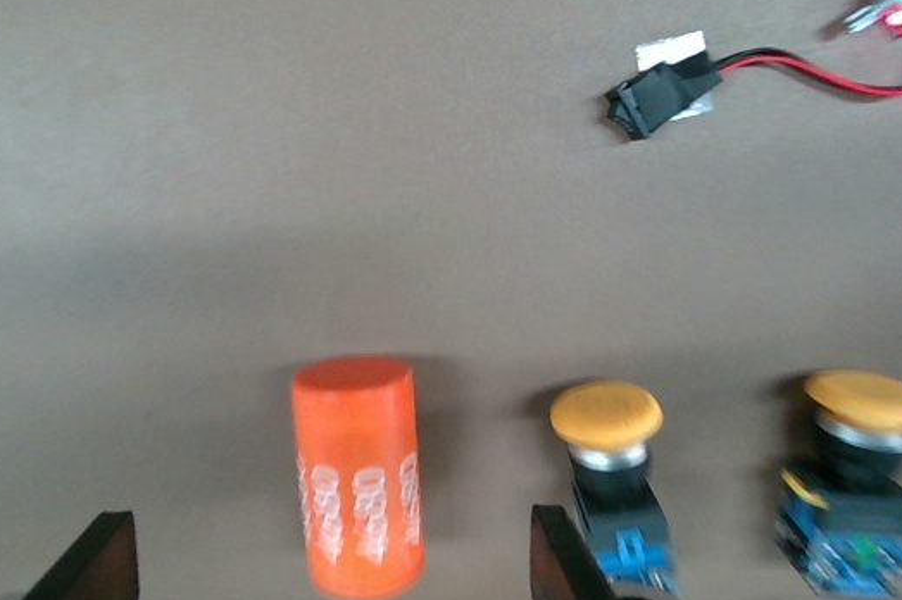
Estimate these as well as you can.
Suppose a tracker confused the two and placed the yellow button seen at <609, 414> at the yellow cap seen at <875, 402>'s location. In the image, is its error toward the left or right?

Right

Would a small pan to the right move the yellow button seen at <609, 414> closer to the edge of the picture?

No

